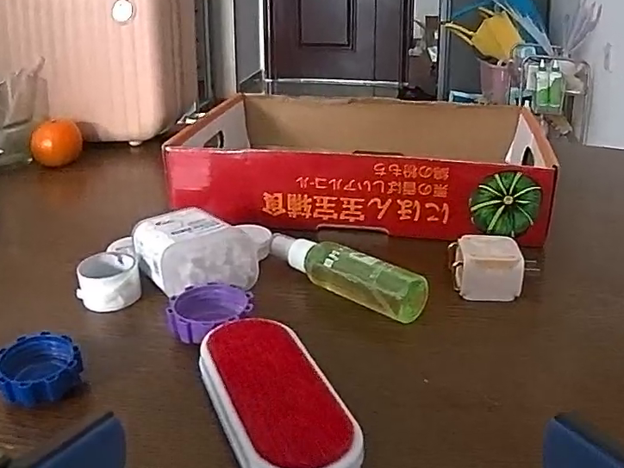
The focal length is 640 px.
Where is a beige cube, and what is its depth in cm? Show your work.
Pixel: (488, 267)
Endpoints: (452, 268), (524, 268)
Apparent size = 524 - 452 = 72 px
Physical size ≈ 5.0 cm
Depth = focal length * physical size / apparent size = 640 * 5.0 / 72 = 44.4 cm
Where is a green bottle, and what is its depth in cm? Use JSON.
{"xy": [365, 283], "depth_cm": 41.8}
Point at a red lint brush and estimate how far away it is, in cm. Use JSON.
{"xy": [283, 399], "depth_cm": 30.1}
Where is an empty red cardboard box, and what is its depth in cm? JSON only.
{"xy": [361, 184], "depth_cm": 51.5}
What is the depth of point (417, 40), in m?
4.653
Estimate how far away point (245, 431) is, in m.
0.283
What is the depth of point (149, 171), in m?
0.687
